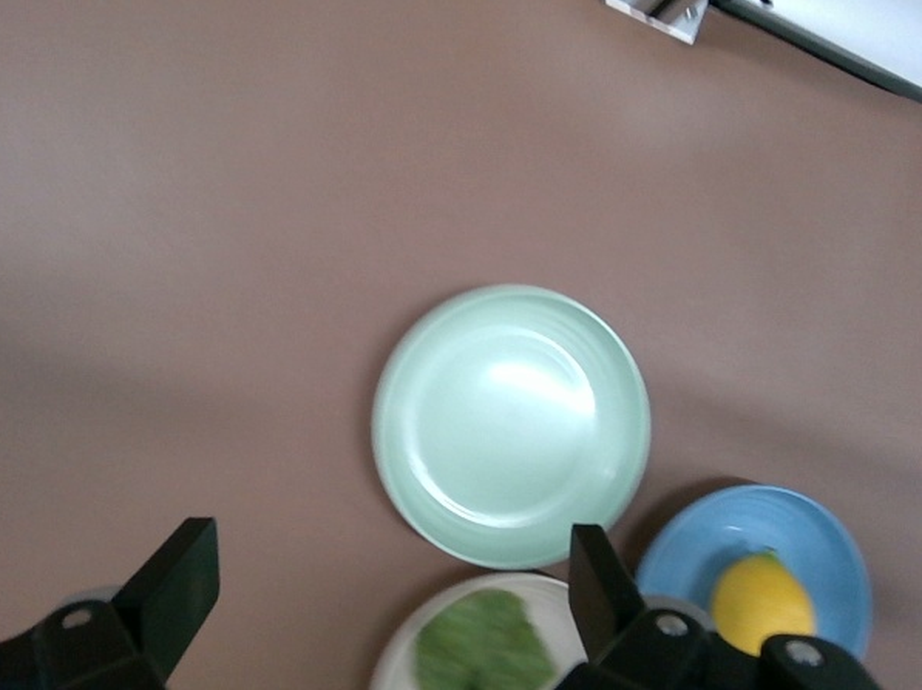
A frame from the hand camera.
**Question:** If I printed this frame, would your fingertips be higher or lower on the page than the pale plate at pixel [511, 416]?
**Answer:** lower

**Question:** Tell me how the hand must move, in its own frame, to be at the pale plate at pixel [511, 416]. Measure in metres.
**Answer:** right by 0.068; down by 0.027; forward by 0.271

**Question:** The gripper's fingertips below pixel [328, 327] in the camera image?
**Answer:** yes

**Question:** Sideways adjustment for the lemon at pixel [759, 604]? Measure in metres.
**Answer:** right by 0.236

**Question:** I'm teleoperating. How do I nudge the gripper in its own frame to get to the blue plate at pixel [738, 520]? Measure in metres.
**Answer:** right by 0.247; down by 0.115; forward by 0.288

